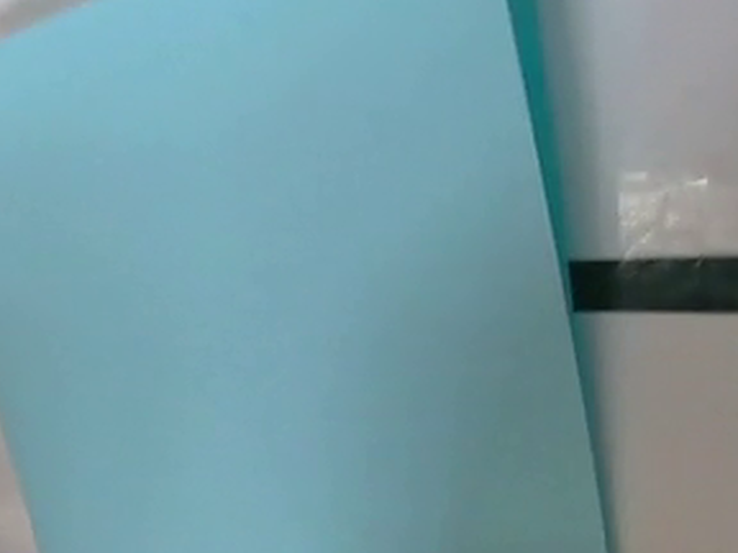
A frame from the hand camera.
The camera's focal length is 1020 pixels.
- 3D distance between point (324, 37) and point (52, 485): 7.0 centimetres
- point (336, 62) camera depth: 9.1 centimetres
- Euclidean distance point (131, 344) to point (336, 62): 4.2 centimetres
- point (449, 47) z distance from camera: 8.3 centimetres
